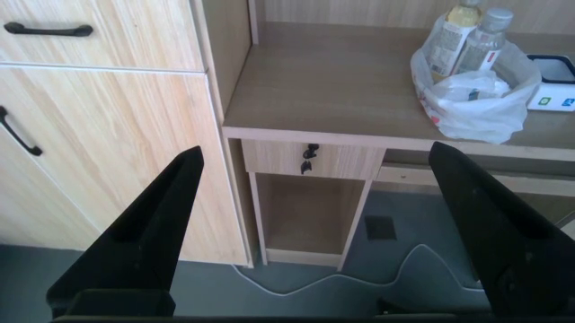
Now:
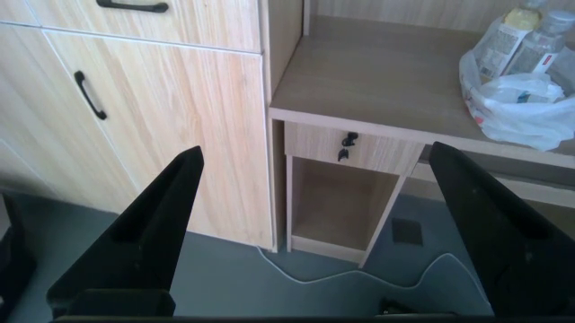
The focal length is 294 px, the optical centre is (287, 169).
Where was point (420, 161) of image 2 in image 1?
[384, 164]
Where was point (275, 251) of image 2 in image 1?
[251, 266]
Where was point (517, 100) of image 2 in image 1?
[469, 98]
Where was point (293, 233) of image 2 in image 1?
[267, 247]
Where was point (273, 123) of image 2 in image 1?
[229, 142]
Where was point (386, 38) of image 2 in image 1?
[338, 40]
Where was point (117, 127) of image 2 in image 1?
[56, 162]
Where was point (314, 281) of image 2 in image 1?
[294, 292]
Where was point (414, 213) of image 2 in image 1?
[385, 208]
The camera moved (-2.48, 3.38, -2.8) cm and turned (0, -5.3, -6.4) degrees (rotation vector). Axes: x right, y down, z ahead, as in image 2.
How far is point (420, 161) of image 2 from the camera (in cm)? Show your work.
In image 1: (384, 164)
Lens distortion: small
With the camera's turn undone = (384, 164) rotated by (0, 5.3, 6.4) degrees = (415, 177)
Parallax in y = 177 - 161 = 16 px
Pixels from centre = 177 - 169 = 8 px
Depth = (focal length * move down - pixels from centre * move ahead) / parallax = (294 * 3.38 - 8 * (-2.8)) / 16 = (993.72 - (-22.4)) / 16 = 1016.12 / 16 = 63.5 cm
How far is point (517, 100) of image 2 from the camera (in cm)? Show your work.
In image 1: (469, 98)
Lens distortion: small
With the camera's turn undone = (469, 98) rotated by (0, 5.3, 6.4) degrees = (516, 117)
Parallax in y = 117 - 100 = 17 px
Pixels from centre = 117 - 169 = -52 px
Depth = (focal length * move down - pixels from centre * move ahead) / parallax = (294 * 3.38 - (-52) * (-2.8)) / 17 = (993.72 - 145.6) / 17 = 848.12 / 17 = 49.9 cm
